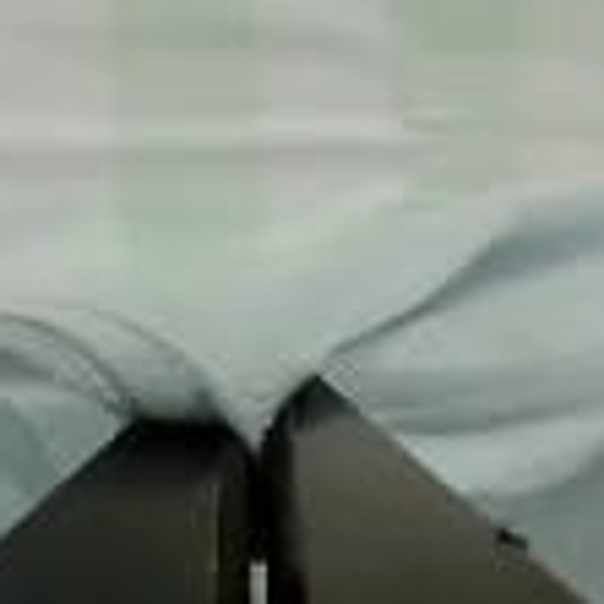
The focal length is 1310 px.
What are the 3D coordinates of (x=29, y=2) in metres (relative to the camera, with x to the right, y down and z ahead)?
(-0.065, -0.071, 0.305)

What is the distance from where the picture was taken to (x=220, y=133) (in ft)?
1.06

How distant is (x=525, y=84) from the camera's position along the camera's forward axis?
0.36m

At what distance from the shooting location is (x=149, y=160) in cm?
31.7

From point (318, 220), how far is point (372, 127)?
0.096 feet

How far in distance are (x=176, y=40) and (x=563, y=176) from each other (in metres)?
0.12

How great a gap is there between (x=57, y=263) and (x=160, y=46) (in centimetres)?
6.0

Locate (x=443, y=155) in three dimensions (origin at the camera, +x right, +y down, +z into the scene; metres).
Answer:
(0.038, -0.039, 0.350)

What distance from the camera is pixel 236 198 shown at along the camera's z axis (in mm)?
326

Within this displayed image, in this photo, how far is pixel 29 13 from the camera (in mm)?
305

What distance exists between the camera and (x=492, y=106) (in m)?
0.36

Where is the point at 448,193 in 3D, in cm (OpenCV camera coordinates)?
(4.0, -2.9, 35.3)

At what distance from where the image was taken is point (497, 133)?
357 millimetres

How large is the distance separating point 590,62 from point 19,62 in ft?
0.54

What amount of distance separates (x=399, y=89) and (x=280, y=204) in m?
0.05

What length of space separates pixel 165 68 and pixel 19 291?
6.6cm

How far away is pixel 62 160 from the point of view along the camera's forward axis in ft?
1.01

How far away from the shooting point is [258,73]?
329 mm
